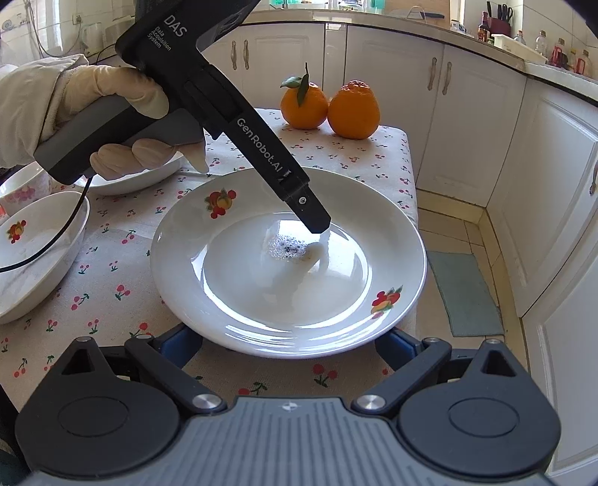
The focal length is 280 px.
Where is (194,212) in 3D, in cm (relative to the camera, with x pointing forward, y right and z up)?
(18.6, -6.6, 3.1)

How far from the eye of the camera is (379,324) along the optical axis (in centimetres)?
12.0

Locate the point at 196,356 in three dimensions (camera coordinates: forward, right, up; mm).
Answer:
(148, -54, -58)

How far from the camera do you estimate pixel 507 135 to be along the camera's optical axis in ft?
2.665

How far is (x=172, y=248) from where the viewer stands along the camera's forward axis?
16.0 cm

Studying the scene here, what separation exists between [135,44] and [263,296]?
165 mm

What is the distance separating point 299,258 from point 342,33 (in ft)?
3.555

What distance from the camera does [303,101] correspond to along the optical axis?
37.0cm

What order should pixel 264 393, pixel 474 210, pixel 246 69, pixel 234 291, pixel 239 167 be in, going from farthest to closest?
pixel 474 210 > pixel 246 69 > pixel 239 167 > pixel 234 291 > pixel 264 393

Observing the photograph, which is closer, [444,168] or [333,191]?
[333,191]

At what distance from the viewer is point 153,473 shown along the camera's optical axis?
0.033m

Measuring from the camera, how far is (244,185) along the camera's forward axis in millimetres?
207

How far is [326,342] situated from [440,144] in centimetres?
117.9

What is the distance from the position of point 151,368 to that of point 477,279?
3.718ft

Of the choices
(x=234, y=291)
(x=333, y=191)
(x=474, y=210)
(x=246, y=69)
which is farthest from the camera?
(x=474, y=210)

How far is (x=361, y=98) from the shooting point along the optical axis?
34.5 centimetres

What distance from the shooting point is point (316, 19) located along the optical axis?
0.768 metres

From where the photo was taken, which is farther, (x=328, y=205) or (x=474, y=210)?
(x=474, y=210)

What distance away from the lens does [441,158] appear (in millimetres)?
1021

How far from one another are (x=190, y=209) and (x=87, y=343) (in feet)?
0.422

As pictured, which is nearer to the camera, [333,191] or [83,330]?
[83,330]

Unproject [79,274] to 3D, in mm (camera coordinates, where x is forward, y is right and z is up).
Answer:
(188, -180, -15)

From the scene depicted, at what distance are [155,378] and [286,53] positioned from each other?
4.042 ft
